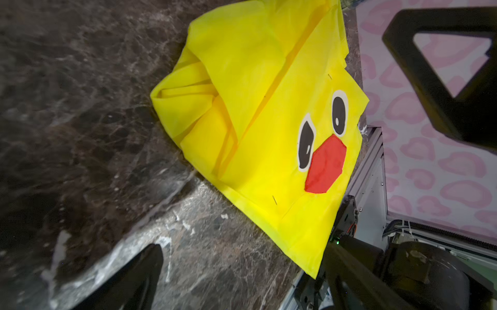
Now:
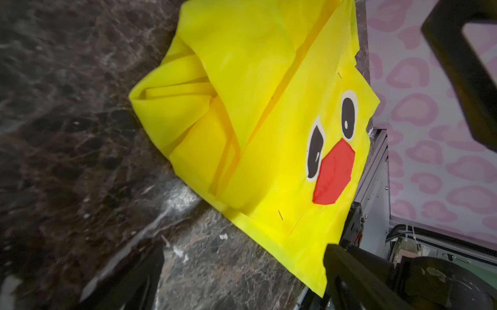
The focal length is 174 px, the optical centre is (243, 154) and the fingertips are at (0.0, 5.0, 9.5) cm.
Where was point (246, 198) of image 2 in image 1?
[242, 181]
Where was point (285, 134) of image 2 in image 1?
[276, 128]
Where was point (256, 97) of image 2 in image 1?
[249, 96]
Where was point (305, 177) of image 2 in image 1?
[297, 167]
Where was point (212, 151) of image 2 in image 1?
[214, 140]
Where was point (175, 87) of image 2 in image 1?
[185, 88]
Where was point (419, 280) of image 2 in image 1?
[403, 261]
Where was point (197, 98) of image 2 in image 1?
[202, 97]
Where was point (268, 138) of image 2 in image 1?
[260, 130]
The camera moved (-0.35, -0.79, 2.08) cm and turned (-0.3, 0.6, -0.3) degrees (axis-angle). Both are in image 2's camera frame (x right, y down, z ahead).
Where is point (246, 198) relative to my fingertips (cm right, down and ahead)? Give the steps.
Same point in image 1: (242, 181)
Lens distortion: small
Without the rotation = (242, 181) rotated by (0.3, -0.6, 0.3) degrees = (240, 180)
Parallax in y = 180 - 198 = -18 px
Pixels from centre = 180 - 154 = 26 px
Depth = (focal length * move down - pixels from centre * move ahead) / parallax = (174 * (-0.79) - 26 * 2.08) / (-18) = (-137.46 - 54.08) / (-18) = -191.54 / (-18) = 10.6 cm
Right of the camera ≈ 0.2 cm
Down from the camera ≈ 2.5 cm
Offset = (right, down, depth) - fingertips = (0.2, 2.5, 10.6) - (0.0, 5.0, 9.5) = (0.2, -2.5, 1.1) cm
If I closed now, would that point be between the fingertips? no
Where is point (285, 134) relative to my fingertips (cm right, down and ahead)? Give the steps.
Same point in image 1: (276, 128)
Lens distortion: small
Without the rotation = (276, 128) rotated by (0.3, -0.6, 0.3) degrees = (274, 127)
Parallax in x = 274 - 285 = -11 px
Pixels from centre = 274 - 243 = 31 px
Depth = (focal length * move right - pixels from centre * move ahead) / parallax = (174 * (-0.35) - 31 * 2.08) / (-11) = (-60.9 - 64.48) / (-11) = -125.38 / (-11) = 11.4 cm
Right of the camera = (x - centre x) * depth / focal length = (285 - 243) * 11.4 / 174 = 2.8 cm
Down from the camera = (y - centre y) * depth / focal length = (134 - 154) * 11.4 / 174 = -1.3 cm
Offset = (right, down, depth) - fingertips = (2.8, -1.3, 11.4) - (0.0, 5.0, 9.5) = (2.8, -6.3, 1.9) cm
If I closed now, would that point be between the fingertips? no
